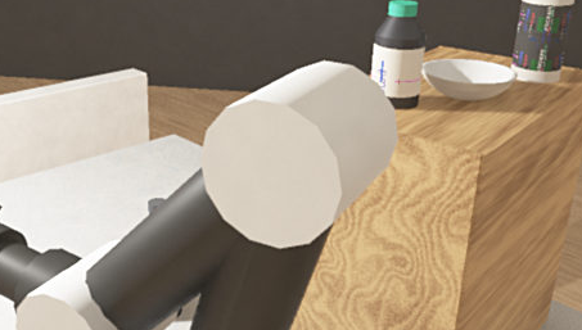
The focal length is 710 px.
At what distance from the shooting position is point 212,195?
0.475 metres

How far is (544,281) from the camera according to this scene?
106.0 cm

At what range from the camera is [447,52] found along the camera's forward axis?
109.0 centimetres

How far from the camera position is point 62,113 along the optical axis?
210.2 centimetres

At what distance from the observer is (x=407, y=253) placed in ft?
2.564

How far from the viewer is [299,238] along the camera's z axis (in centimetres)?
45.5

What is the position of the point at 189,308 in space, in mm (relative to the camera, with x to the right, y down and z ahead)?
(-162, 228, 1122)

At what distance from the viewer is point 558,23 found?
91.7 cm

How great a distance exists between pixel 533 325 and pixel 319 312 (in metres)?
0.380

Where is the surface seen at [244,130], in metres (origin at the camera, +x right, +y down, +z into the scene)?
(-0.029, -0.022, 0.446)

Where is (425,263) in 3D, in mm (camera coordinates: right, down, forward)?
(142, 105, 772)

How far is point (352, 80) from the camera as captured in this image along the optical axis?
0.497 meters

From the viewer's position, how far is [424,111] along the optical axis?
0.821m
